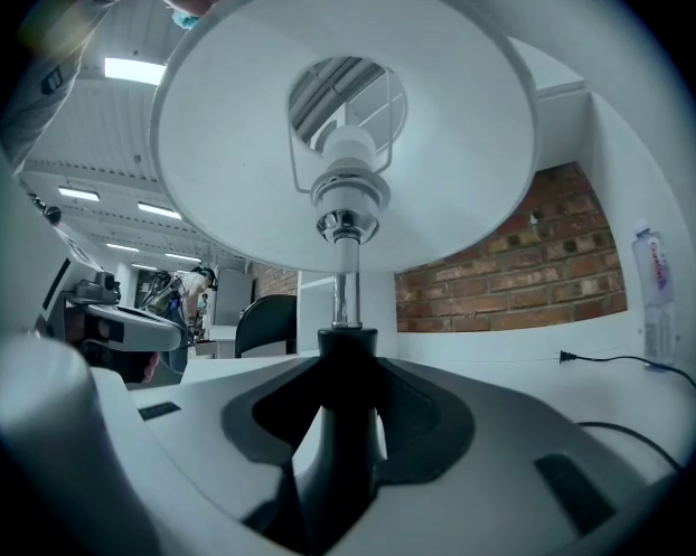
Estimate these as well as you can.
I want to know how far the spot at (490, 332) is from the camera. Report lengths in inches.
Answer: 13.9 inches
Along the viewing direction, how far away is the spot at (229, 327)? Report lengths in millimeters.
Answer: 1591 millimeters
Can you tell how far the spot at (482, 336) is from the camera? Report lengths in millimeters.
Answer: 366 millimeters
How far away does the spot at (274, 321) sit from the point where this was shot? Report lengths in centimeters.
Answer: 60.1 centimeters
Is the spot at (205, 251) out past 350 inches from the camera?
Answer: No
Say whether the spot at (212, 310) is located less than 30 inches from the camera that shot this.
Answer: No
